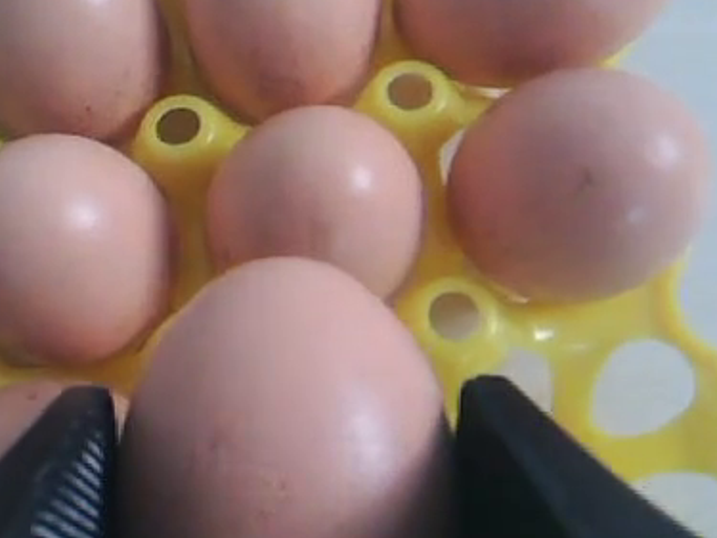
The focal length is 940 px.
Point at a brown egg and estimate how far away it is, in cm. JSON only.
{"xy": [285, 460], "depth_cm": 9.3}
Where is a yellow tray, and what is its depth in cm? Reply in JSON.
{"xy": [190, 134], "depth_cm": 19.1}
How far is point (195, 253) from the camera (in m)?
0.184
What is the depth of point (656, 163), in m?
0.154
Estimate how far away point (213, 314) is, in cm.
10.7
